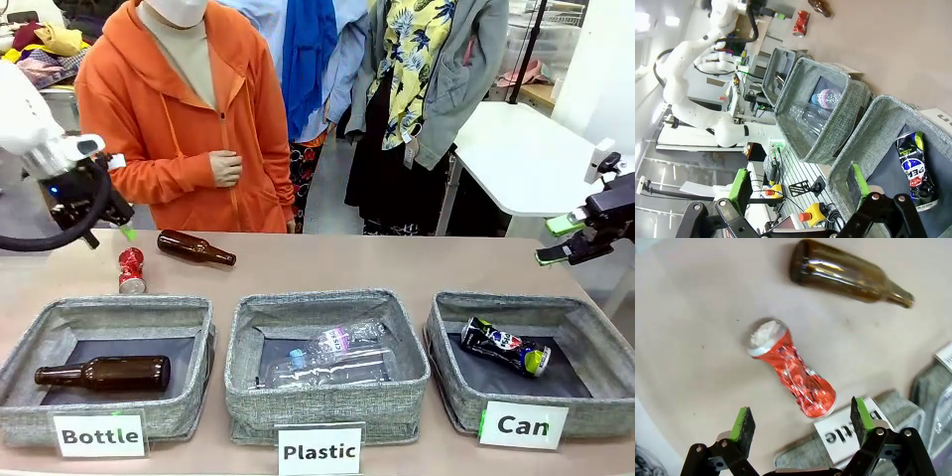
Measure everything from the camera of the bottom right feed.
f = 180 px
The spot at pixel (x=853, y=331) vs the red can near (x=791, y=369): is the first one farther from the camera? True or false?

True.

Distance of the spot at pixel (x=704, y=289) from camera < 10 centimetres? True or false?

False.

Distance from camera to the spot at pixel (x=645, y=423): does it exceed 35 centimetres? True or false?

False.

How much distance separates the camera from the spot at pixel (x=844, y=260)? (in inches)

6.5

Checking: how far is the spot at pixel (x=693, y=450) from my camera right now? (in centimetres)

8.7

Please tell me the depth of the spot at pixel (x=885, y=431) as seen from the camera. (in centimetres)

9.5

